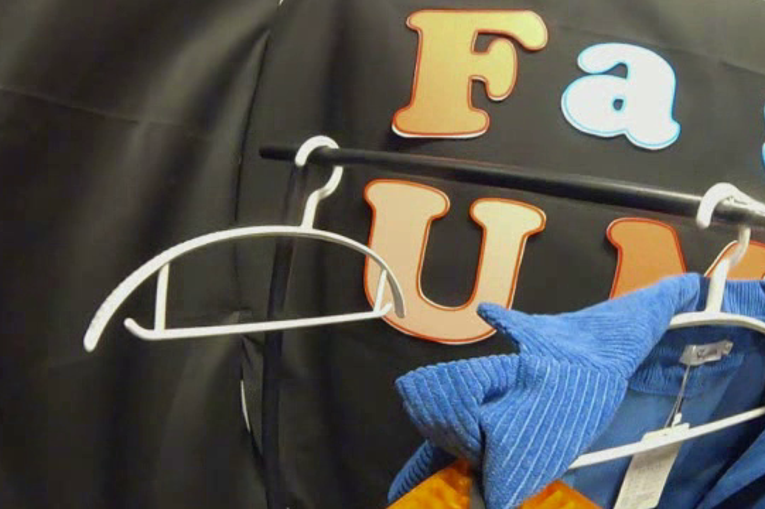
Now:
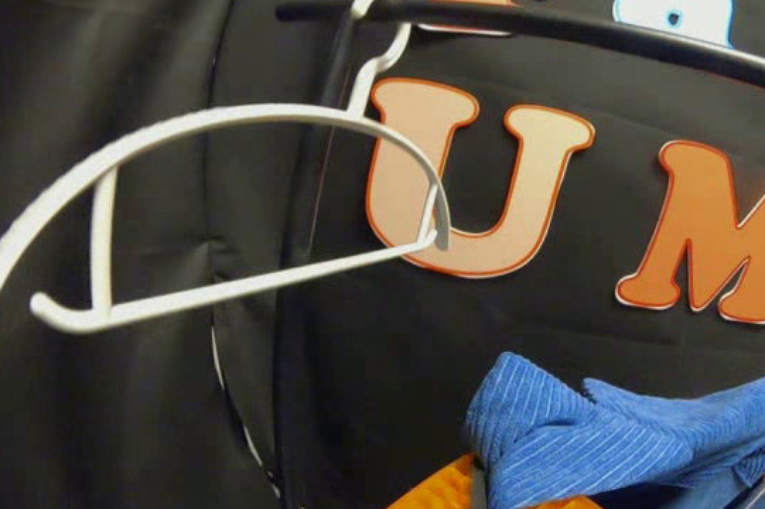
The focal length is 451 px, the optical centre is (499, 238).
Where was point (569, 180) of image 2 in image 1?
[527, 260]
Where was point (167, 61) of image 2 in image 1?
[201, 164]
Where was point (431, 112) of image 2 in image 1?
[411, 207]
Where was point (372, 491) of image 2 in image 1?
out of view
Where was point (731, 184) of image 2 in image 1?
[680, 253]
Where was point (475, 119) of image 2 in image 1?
[447, 212]
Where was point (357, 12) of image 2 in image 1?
[299, 161]
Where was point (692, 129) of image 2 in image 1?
[640, 204]
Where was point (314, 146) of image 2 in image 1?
[285, 250]
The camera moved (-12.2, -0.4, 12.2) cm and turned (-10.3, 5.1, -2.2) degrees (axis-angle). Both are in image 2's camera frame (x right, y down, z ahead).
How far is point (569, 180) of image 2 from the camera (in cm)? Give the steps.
Match in image 1: (527, 260)
Lens distortion: too large to triangulate
Depth ≈ 66.7 cm
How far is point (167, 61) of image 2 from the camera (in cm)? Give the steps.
Match in image 1: (201, 164)
Lens distortion: too large to triangulate
Depth ≈ 45.8 cm
